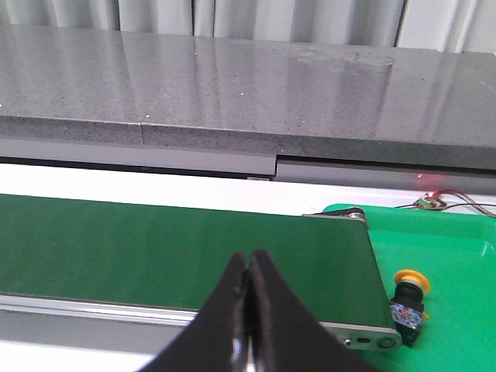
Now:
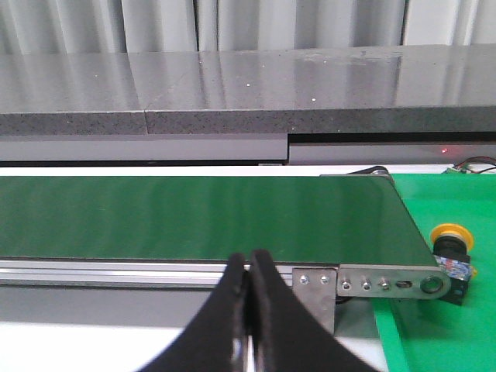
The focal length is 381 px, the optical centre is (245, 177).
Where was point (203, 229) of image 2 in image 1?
[195, 273]
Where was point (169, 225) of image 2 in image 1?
[164, 266]
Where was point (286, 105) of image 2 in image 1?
[277, 126]
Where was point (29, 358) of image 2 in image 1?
out of view
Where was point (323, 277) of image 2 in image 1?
hidden
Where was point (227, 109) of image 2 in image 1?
[221, 128]
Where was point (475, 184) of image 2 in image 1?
[441, 222]
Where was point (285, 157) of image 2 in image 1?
[273, 173]
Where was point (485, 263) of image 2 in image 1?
[437, 304]
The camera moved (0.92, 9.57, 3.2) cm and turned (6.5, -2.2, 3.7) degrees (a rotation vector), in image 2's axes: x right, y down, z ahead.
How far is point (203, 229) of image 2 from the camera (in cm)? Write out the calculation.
Match in image 1: (195, 273)
Lens distortion: small
With the camera's turn undone = (195, 273) rotated by (-6.5, 2.2, -3.7) degrees = (216, 323)
Shift in y = 323 − 229 = 94 px
Pixels from centre = 323 − 177 = 146 px
Depth = (focal length × move down − pixels from centre × move ahead) / shift = (381 × 9.57 − 146 × 3.2) / 94 = (3646.17 − 467.2) / 94 = 3178.97 / 94 = 33.8 cm
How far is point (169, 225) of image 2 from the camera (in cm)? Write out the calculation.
Match in image 1: (164, 266)
Lens distortion: small
With the camera's turn undone = (164, 266) rotated by (-6.5, 2.2, -3.7) degrees = (184, 317)
Shift in y = 317 − 225 = 92 px
Pixels from centre = 317 − 177 = 140 px
Depth = (focal length × move down − pixels from centre × move ahead) / shift = (381 × 9.57 − 140 × 3.2) / 92 = (3646.17 − 448) / 92 = 3198.17 / 92 = 34.8 cm
